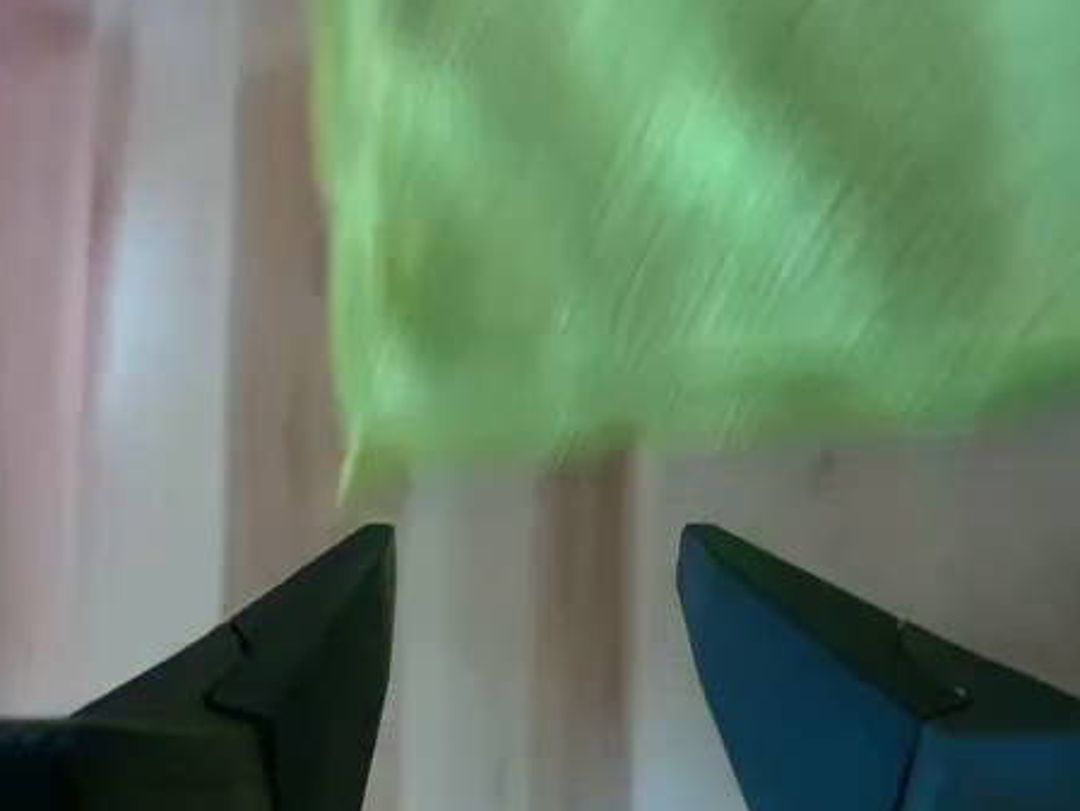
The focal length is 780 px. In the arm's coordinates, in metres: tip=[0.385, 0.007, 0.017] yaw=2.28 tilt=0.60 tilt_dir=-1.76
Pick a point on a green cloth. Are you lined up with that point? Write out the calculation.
Green cloth: at (754, 275)
Going straight down, the gripper lands at: (600, 554)
Gap right in the picture ≈ 0.027 m
Gap up in the picture ≈ 0.045 m
Picture right, in the arm's axes = (cos(yaw), sin(yaw)) = (cos(2.28), sin(2.28)) = (-0.651, 0.759)
Picture up, in the arm's axes = (-sin(yaw), cos(yaw)) = (-0.759, -0.651)
Move = gap right * picture right + gap up * picture up = 0.027 * (-0.651, 0.759) + 0.045 * (-0.759, -0.651) = (-0.052, -0.009) m
Target = tip + move = (0.385, 0.007) + (-0.052, -0.009) = (0.333, -0.002) m
Distance to move = sqrt((-0.052)^2 + (-0.009)^2) = 0.053 m
Lined up (within 0.02 m)? 0.053 >= 0.02, so no
